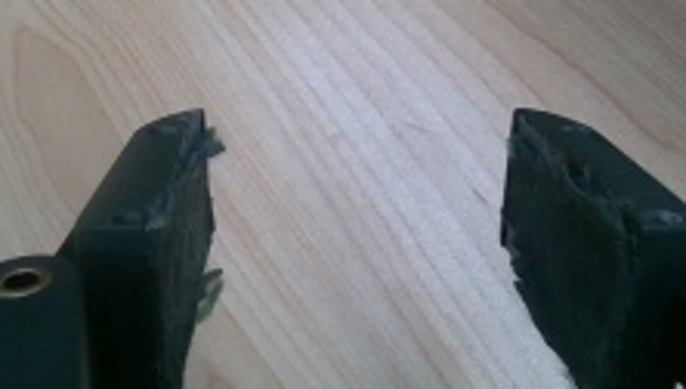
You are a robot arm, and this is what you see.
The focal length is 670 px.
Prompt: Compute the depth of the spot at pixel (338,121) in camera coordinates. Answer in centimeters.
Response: 18.7 cm

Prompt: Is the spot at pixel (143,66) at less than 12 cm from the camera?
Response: No

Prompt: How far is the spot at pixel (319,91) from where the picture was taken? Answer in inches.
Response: 7.5 in

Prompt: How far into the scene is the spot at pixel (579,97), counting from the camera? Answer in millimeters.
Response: 184 mm

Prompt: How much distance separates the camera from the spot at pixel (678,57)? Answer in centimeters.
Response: 18.7 cm

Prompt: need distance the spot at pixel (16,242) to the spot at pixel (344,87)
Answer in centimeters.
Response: 10.0 cm

